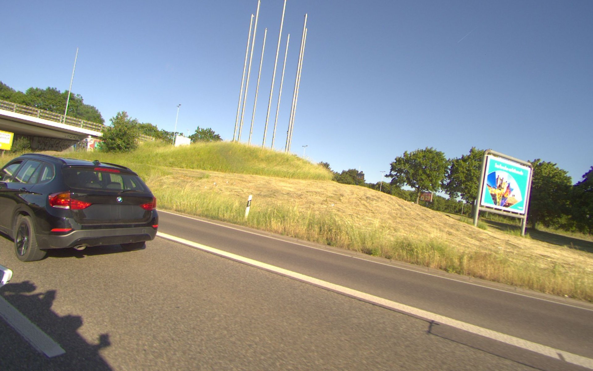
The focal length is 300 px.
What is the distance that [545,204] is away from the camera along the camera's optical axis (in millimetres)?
54852

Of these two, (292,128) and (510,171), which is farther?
(292,128)

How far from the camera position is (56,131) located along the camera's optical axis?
3973 centimetres

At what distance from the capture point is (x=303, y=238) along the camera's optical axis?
33.4 feet

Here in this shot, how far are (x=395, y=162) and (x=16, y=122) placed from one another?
66381mm

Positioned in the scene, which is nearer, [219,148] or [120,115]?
[219,148]

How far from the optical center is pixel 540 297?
23.8 feet

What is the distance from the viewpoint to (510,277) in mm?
7923

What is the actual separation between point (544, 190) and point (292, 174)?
56.9 metres

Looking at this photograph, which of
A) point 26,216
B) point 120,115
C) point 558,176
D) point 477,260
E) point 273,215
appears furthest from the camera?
point 558,176

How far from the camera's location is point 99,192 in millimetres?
3915

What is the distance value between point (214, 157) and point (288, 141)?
1194 cm

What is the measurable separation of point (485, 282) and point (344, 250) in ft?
12.3

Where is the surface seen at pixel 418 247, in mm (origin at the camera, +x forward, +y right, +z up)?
(8892, 3521, -1511)

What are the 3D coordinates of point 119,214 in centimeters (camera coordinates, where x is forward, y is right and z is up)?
(405, -237, -27)

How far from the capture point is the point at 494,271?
8.07 metres

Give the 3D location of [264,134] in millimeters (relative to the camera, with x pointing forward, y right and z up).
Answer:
(38579, -4181, 7172)

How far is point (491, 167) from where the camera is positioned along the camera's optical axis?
3146 cm

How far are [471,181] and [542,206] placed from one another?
481 inches

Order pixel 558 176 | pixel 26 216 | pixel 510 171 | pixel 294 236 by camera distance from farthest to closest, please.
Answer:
pixel 558 176 > pixel 510 171 > pixel 294 236 > pixel 26 216

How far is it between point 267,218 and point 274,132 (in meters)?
36.7

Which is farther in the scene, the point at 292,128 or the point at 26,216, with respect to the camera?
the point at 292,128

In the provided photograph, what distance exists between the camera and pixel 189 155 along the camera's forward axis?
32.6 meters
